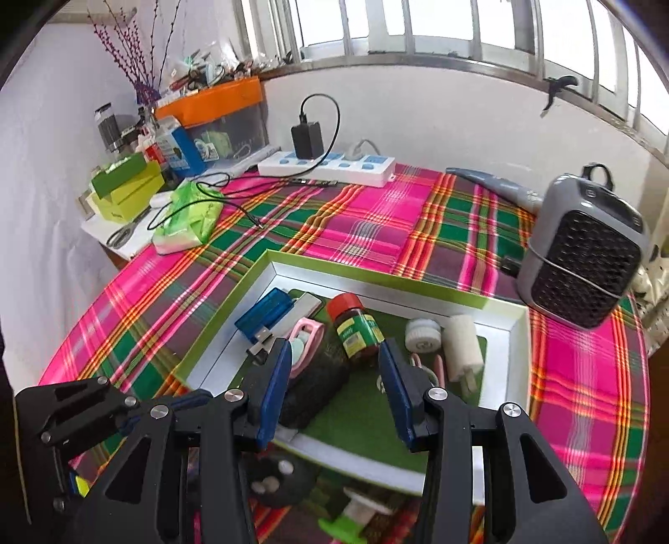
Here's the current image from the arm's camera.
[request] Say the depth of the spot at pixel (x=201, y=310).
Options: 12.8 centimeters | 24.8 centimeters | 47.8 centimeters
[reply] 24.8 centimeters
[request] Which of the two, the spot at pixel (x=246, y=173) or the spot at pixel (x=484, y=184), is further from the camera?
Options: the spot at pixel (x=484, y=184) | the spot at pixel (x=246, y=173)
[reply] the spot at pixel (x=246, y=173)
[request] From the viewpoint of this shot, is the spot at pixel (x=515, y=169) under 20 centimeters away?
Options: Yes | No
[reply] No
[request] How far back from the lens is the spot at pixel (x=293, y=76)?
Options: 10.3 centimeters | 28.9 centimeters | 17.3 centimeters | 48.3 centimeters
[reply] 48.3 centimeters
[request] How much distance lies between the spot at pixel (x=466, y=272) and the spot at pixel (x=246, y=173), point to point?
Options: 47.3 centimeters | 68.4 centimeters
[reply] 47.3 centimeters
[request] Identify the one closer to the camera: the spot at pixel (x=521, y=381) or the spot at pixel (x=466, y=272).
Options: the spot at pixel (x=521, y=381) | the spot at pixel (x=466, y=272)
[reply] the spot at pixel (x=521, y=381)
